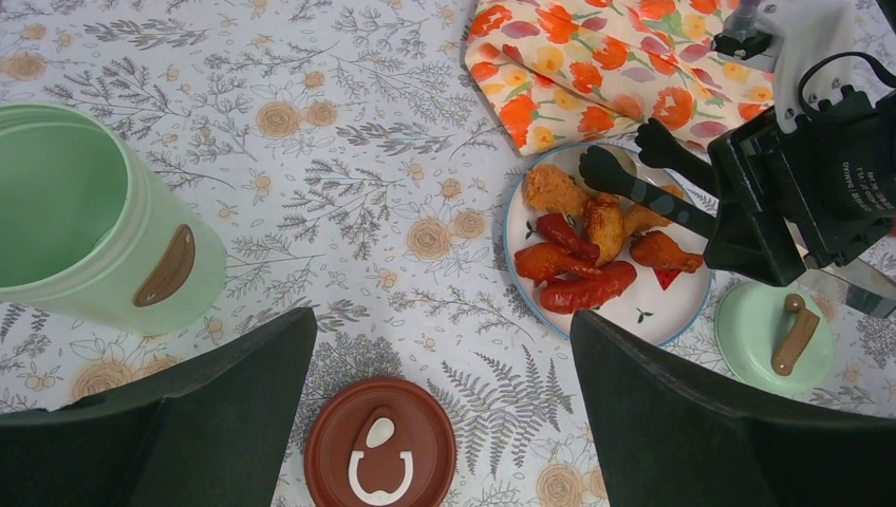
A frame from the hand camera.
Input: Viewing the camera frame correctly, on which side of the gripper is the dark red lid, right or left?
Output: left
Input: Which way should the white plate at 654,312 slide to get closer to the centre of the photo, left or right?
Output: left
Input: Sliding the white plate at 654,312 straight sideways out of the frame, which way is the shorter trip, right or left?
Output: right
